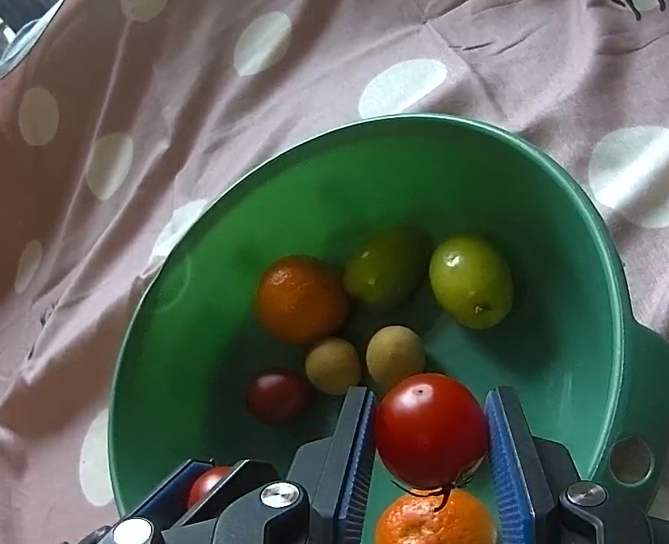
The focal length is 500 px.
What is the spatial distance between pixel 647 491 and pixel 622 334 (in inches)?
1.59

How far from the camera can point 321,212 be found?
0.25 metres

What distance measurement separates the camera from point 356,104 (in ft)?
1.15

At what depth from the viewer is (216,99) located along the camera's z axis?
0.44 m

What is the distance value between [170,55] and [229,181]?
0.21 meters

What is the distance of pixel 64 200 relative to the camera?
20.65 inches

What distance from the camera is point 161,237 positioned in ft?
1.31

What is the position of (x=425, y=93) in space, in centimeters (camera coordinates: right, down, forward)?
(5.8, -12.0, 31.6)

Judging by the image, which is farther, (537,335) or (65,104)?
(65,104)

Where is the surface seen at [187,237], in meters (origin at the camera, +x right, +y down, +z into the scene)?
(-0.072, -0.016, 0.234)

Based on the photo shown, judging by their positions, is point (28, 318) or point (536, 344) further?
point (28, 318)

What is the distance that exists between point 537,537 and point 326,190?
0.19m

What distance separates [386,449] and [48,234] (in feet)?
1.86

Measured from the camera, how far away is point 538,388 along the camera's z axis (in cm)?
18.4

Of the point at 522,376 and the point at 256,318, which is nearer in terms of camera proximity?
the point at 522,376

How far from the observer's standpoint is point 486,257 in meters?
0.20

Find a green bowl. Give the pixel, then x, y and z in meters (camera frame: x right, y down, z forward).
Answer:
(603, 245), at (0.074, -0.008, 0.123)

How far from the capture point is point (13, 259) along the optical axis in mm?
572
